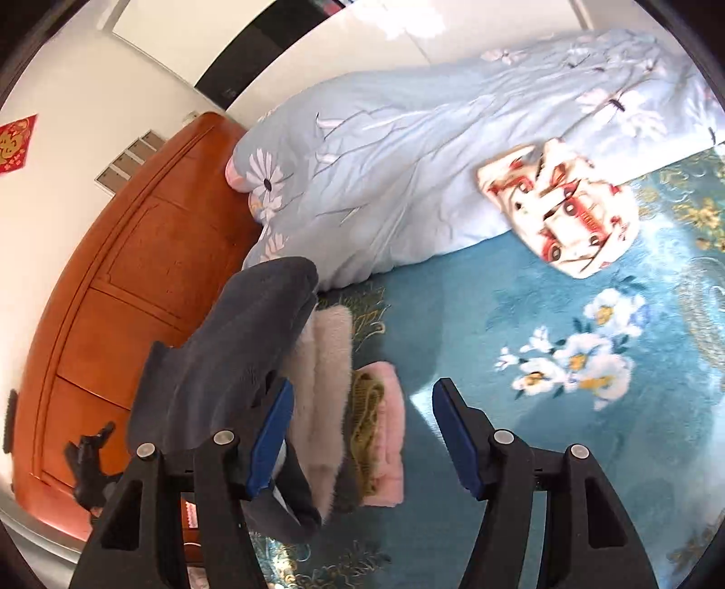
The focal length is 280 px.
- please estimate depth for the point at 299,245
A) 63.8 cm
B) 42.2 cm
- A)
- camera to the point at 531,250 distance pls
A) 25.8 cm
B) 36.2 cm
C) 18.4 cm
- B)
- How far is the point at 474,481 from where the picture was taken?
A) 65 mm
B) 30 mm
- A)
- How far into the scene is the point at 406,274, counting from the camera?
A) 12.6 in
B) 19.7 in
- B)
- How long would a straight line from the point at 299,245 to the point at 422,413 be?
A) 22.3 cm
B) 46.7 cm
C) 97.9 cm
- B)
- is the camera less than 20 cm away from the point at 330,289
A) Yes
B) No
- B)
